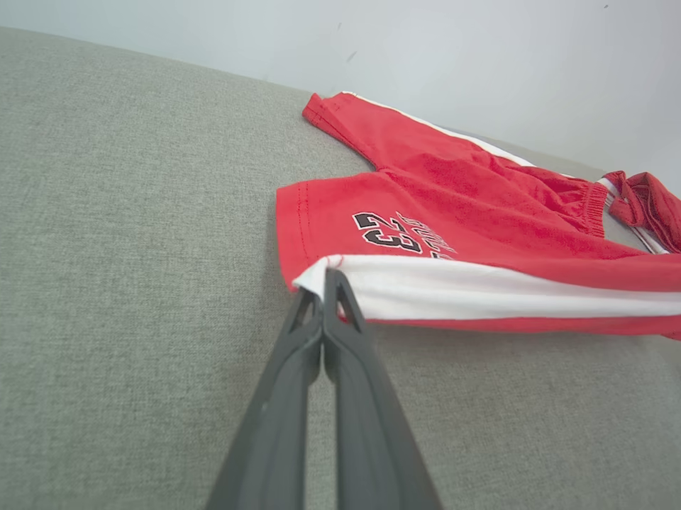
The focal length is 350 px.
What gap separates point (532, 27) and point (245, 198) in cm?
58.0

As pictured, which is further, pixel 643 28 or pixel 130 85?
pixel 643 28

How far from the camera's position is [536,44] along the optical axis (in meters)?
0.55

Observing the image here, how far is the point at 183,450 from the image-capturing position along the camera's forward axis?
0.385 ft

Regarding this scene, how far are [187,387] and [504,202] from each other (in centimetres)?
25.7

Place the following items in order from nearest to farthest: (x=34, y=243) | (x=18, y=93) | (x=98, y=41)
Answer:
(x=34, y=243)
(x=18, y=93)
(x=98, y=41)

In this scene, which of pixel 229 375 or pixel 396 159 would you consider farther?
pixel 396 159

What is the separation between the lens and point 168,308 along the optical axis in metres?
0.14

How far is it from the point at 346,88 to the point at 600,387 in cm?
48.4

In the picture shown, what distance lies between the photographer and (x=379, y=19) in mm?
466

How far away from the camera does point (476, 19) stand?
498mm

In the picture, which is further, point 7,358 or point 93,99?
point 93,99

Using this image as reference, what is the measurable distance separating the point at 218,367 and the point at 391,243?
10.0 centimetres

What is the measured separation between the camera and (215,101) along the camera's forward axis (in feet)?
0.84

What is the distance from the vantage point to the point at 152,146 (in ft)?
0.64

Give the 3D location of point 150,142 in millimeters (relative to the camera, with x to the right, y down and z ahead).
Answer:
(-116, -69, 198)

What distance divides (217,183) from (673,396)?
1.101ft

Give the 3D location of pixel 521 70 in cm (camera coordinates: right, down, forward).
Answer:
(30.2, -31.0, 57.9)

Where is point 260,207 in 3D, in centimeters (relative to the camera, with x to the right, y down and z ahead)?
(-4.6, -2.7, 19.4)

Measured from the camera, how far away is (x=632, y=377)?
9.16 inches

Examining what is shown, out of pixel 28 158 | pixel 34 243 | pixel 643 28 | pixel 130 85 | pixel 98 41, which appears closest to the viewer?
pixel 34 243

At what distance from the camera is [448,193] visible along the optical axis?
0.804 feet
